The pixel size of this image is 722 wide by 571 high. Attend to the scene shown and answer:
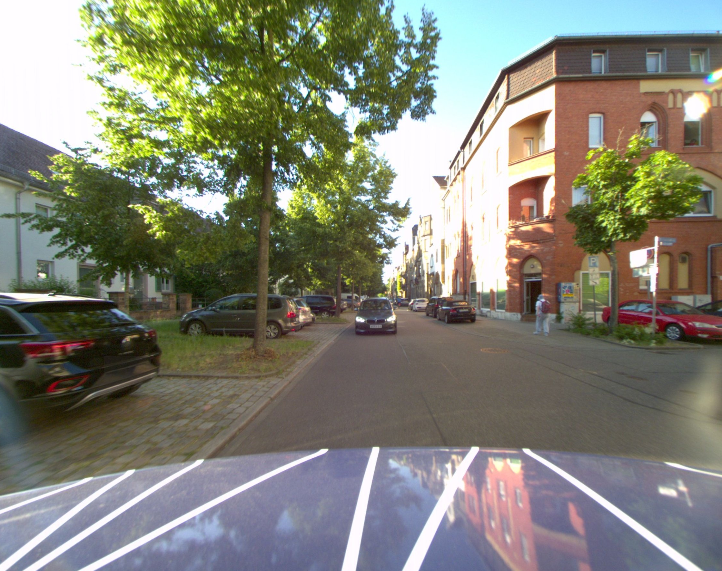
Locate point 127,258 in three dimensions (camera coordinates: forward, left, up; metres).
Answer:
(9.42, 7.06, 0.79)

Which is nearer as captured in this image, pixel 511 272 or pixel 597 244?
pixel 597 244

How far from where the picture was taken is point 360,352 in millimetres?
8788

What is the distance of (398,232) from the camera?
20.3m

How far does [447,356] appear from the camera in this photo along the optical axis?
8.05m

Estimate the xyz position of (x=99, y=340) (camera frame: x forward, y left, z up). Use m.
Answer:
(3.79, 3.22, -0.68)

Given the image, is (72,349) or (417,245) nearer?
(72,349)

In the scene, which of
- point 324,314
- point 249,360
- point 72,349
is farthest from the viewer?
point 324,314

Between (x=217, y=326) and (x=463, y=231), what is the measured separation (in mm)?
21953

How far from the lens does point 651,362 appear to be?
7581mm

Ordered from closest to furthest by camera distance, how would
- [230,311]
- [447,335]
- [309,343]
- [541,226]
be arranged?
[309,343] < [230,311] < [447,335] < [541,226]

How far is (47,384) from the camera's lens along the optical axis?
311 centimetres

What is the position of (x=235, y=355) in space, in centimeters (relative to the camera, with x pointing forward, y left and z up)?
(815, 338, -192)

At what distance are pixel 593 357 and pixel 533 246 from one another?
9.45m

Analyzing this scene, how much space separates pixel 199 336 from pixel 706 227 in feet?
81.5

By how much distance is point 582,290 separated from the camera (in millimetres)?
15180

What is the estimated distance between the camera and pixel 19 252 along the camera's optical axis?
1415cm

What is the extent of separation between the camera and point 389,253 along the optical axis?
20716 mm

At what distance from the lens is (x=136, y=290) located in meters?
20.7

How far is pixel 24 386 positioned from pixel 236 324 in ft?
25.4

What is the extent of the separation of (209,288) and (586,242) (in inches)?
934

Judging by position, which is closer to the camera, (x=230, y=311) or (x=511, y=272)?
(x=230, y=311)

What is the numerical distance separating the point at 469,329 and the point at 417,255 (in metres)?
49.6
